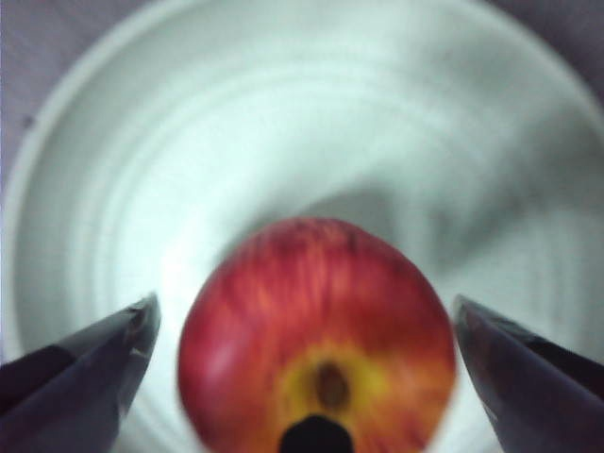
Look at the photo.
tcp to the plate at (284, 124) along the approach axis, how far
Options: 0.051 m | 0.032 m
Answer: 0.032 m
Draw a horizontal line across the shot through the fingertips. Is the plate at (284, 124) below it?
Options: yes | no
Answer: no
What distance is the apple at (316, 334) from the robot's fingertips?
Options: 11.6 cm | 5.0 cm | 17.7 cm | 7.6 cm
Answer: 5.0 cm
